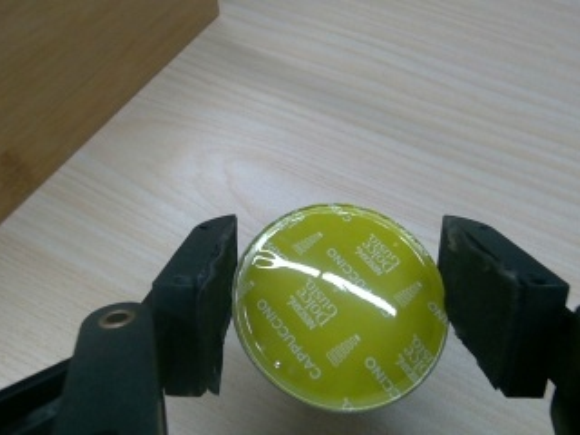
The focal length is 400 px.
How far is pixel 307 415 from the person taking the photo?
12.7 centimetres

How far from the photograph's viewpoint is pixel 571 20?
0.812 ft

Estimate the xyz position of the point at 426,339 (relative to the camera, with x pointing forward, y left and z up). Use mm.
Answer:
(80, -28, -25)

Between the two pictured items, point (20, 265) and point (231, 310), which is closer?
point (231, 310)

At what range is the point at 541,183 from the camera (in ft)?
0.586

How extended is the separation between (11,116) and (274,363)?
13.7cm

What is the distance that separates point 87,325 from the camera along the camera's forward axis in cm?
6.3

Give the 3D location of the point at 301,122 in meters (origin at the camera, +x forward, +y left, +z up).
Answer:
(0.194, -0.006, 0.047)

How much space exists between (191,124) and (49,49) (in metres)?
0.062

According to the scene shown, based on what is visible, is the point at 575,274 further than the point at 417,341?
Yes

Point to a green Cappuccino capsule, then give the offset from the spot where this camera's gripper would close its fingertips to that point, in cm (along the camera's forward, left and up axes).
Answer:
[339, 303], offset (-3.1, 0.2, -1.1)

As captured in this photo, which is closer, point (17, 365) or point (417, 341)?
point (417, 341)

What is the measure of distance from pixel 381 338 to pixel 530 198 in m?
0.135

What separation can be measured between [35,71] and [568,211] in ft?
0.740

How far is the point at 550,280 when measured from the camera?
0.212 feet

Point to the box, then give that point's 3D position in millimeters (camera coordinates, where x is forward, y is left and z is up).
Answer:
(28,89), at (148, 96, 47)

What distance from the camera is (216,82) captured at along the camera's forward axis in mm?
207

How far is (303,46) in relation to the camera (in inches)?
8.85

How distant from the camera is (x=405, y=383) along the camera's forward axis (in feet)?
0.251
